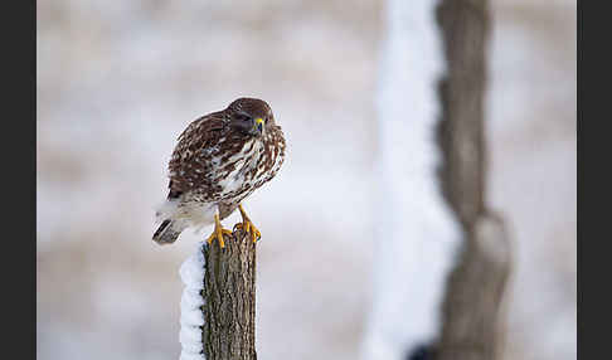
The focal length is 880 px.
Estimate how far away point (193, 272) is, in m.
1.981
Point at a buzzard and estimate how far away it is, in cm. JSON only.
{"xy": [221, 169], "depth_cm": 202.9}
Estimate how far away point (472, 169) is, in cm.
128.3
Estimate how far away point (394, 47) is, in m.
1.303
